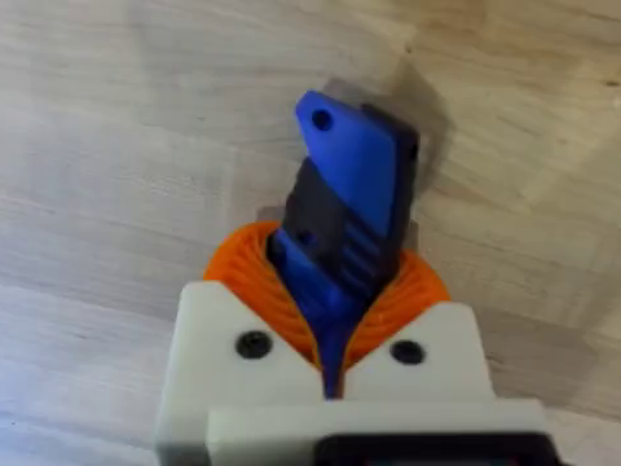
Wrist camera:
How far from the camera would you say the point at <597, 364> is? Depth: 22.3 centimetres.
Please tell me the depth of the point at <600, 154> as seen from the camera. About 18.7 centimetres.
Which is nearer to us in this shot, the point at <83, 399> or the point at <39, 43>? Going with the point at <39, 43>.
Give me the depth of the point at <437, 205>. Somewhere near 20.1 centimetres.
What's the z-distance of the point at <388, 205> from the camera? I'd say 18.1 centimetres.
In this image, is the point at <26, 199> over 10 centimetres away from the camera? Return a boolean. true
